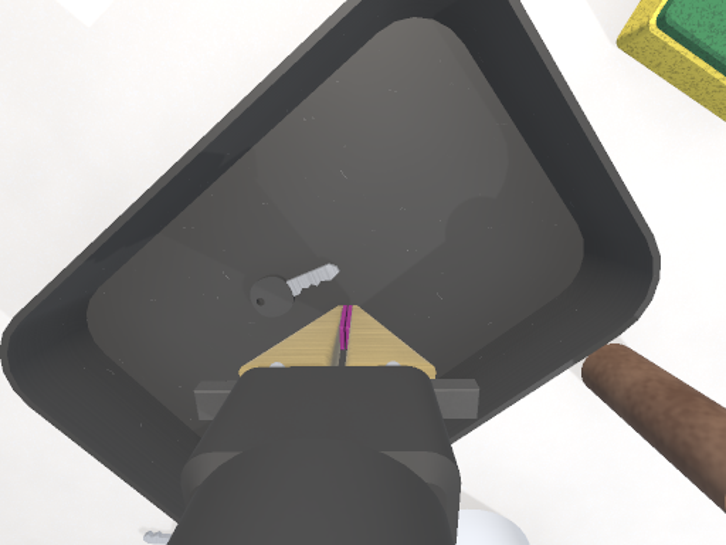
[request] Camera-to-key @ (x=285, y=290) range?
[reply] It's roughly 16.3 centimeters from the lens.
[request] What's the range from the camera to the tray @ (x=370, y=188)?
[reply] Depth: 15.5 centimeters.
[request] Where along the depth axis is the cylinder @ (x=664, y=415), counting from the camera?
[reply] Roughly 13.7 centimeters.
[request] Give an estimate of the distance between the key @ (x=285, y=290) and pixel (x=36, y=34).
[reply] About 14.5 centimeters, straight-line.
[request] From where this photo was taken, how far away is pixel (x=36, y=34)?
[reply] About 13.9 centimeters.
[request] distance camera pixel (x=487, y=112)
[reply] Close to 14.7 centimeters.
